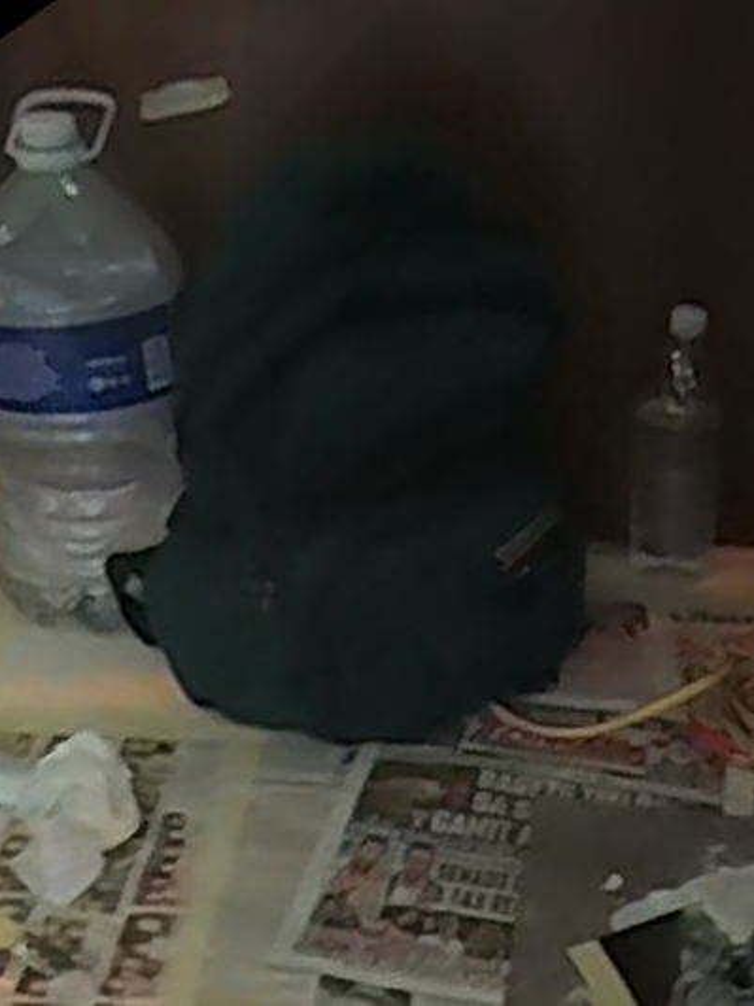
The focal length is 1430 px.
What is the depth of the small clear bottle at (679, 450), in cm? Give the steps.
Edge pixels: (681, 302), (679, 568)
True span ≈ 24.3 cm
Apparent span = √((681 - 679)² + (568 - 302)²) = 266 px
Depth = focal length × true span / apparent span = 1430 × 24.3 / 266 = 130.6 cm
